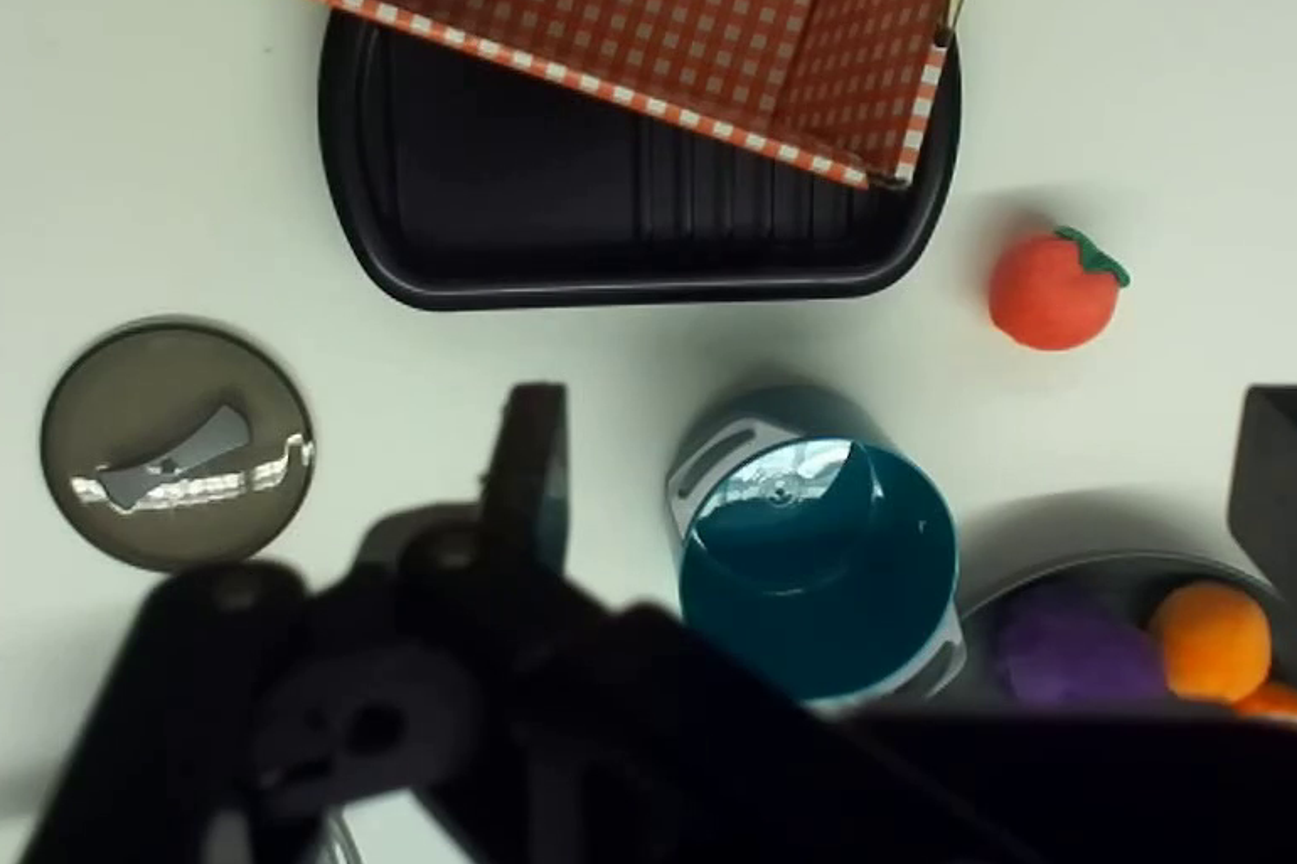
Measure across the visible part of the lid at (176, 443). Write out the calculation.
True span: about 11.3 cm
Opposite edges: (42, 465), (308, 422)
Span in pixels = sqrt((308 - 42)^2 + (465 - 422)^2) = 269 px
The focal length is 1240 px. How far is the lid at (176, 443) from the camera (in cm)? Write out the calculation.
Distance from the camera = focal length * true span / span in pixels = 1240 * 11.3 / 269 = 52.1 cm
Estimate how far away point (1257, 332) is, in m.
0.579
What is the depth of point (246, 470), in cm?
53.9
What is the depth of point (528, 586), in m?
0.110
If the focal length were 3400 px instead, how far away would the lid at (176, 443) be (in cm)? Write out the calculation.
Distance from the camera = focal length * true span / span in pixels = 3400 * 11.3 / 269 = 142.8 cm
